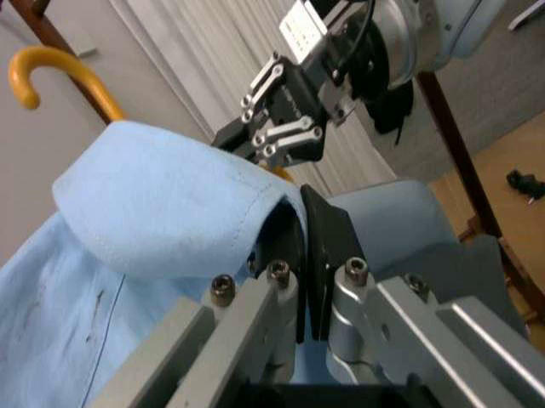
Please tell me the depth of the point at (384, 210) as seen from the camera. 59.1 centimeters
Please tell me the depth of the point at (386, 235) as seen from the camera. 58.3 centimeters
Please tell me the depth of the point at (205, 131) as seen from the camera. 128.1 centimeters
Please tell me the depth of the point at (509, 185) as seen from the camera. 106.4 centimeters
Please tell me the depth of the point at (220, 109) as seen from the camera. 123.3 centimeters
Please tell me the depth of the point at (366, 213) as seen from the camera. 59.8 centimeters
